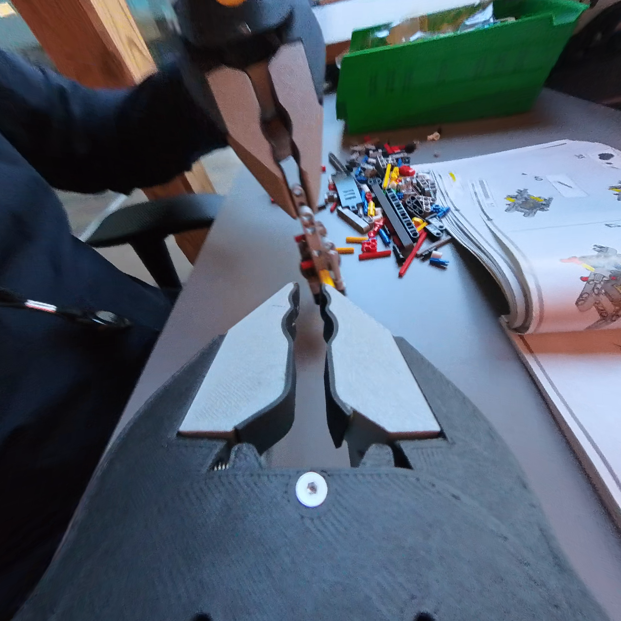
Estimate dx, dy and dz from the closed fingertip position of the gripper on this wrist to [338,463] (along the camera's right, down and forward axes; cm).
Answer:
(1.7, 10.5, 0.2)

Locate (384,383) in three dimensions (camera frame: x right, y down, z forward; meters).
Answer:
(0.022, 0.022, 0.077)

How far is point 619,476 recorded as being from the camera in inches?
4.95

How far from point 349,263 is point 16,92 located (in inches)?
14.55

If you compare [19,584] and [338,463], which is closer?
[338,463]

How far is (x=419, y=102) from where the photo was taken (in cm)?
39.1

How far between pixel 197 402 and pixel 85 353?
8.89 inches

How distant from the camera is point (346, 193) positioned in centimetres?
31.3

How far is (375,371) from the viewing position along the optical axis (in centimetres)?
8.1

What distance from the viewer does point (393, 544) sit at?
0.141ft

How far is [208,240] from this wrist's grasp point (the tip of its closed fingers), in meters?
0.227

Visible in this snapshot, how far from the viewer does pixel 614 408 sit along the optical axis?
5.65 inches

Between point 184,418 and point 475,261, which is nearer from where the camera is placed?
point 184,418

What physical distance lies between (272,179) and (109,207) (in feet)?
8.424

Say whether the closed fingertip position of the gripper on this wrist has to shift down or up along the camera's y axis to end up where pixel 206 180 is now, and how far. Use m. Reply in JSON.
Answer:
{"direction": "up", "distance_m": 0.501}

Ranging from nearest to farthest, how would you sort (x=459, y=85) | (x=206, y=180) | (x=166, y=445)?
(x=166, y=445), (x=459, y=85), (x=206, y=180)

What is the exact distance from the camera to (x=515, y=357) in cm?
17.5

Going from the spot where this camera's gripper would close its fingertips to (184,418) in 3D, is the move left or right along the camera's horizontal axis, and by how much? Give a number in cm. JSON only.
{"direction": "left", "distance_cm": 3.2}

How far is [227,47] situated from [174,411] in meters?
0.212

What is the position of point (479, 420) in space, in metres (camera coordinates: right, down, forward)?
(0.043, 0.028, 0.067)

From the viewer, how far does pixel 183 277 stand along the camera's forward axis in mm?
1362

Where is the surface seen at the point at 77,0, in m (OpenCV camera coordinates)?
(-0.514, -0.682, 0.574)

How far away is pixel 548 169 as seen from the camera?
29.2cm

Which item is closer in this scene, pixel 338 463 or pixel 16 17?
pixel 338 463

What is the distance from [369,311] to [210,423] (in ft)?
0.564

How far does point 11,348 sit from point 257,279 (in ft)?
0.630

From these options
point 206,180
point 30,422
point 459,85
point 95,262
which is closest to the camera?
point 30,422
